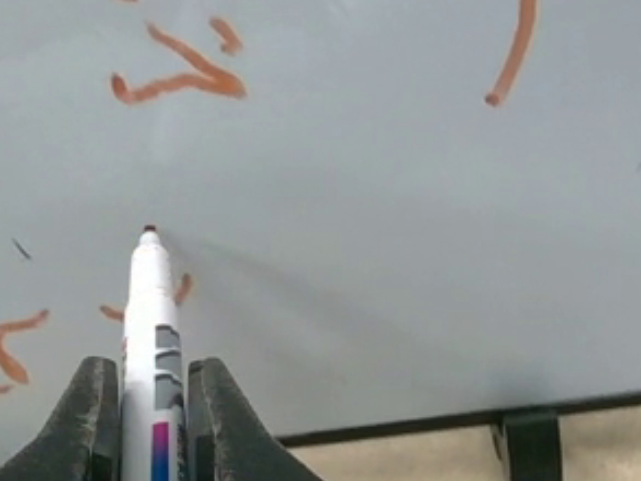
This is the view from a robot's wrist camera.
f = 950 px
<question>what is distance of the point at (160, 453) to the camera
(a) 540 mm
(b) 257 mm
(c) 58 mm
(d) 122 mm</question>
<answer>(d) 122 mm</answer>
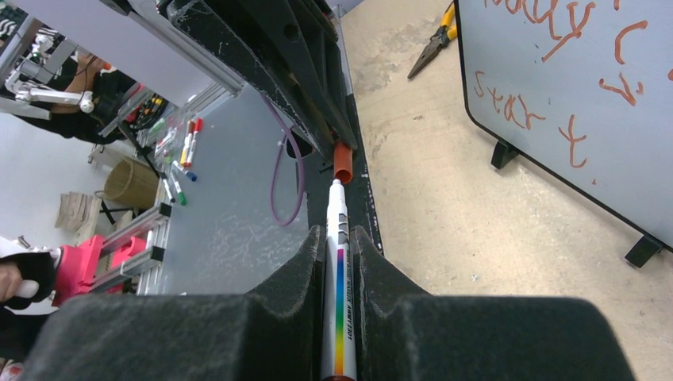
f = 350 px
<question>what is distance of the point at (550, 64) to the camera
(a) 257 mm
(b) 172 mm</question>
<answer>(a) 257 mm</answer>
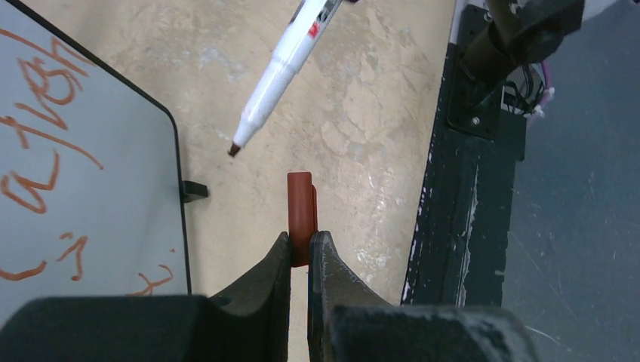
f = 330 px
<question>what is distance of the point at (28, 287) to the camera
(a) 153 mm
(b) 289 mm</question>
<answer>(a) 153 mm</answer>
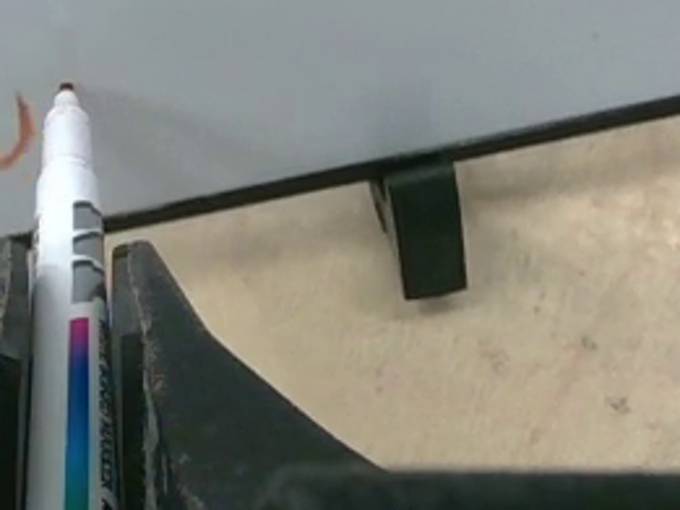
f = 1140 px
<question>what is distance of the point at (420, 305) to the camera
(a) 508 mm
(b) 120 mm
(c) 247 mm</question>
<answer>(c) 247 mm</answer>
